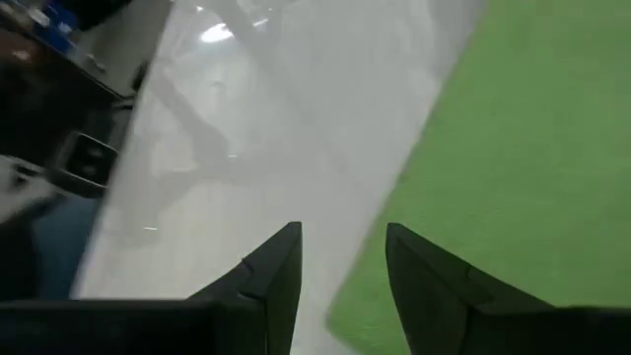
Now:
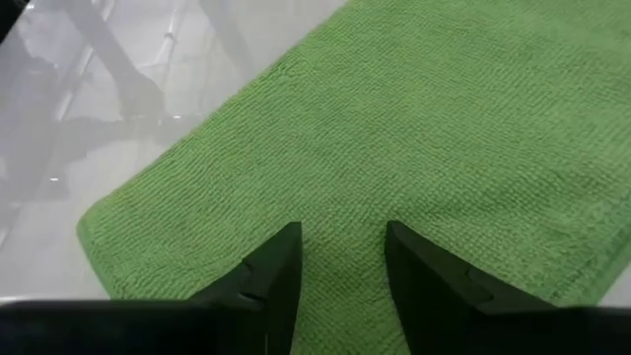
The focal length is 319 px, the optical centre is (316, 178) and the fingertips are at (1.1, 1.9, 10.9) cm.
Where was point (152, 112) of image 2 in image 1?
[219, 158]
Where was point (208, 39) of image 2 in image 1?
[252, 85]
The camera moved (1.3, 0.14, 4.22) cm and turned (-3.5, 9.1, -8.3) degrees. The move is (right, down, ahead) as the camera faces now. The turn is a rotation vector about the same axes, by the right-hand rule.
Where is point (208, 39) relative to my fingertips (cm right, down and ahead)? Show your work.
Same point in image 1: (252, 85)
Lens distortion: small
Corrected for the turn = (252, 85) rotated by (3.5, -9.1, 8.3) degrees = (212, 46)
Parallax in y = 46 - 39 = 7 px, too small to triangulate
Estimated depth ≈ 19.4 cm
Right of the camera = (x - centre x) * depth / focal length = (208 - 316) * 19.4 / 319 = -6.6 cm
Down from the camera = (y - centre y) * depth / focal length = (39 - 178) * 19.4 / 319 = -8.5 cm
Offset = (right, down, depth) - fingertips = (-6.6, -8.5, 19.4) - (1.1, 1.9, 10.9) = (-7.7, -10.4, 8.5) cm
Between the fingers? no
